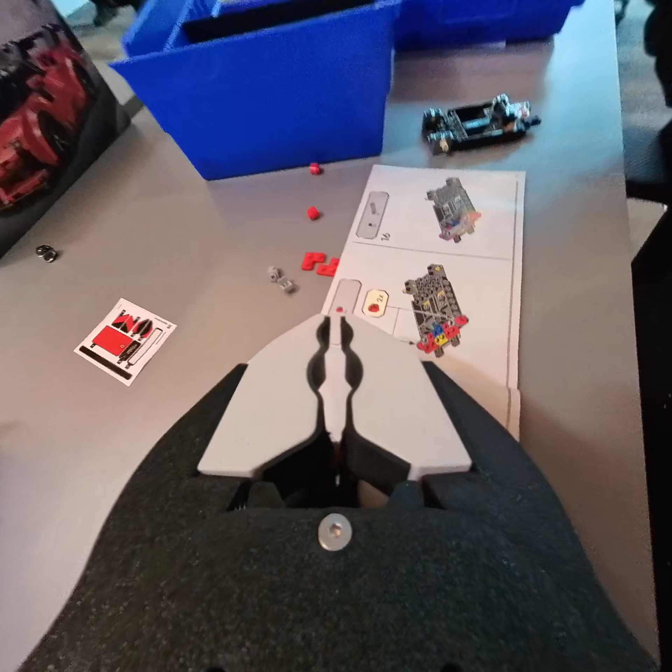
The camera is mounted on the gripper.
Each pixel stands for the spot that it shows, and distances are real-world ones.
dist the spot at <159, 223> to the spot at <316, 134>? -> Approx. 17.4 cm
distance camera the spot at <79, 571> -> Approx. 15.2 cm
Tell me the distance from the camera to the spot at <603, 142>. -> Approx. 23.9 cm
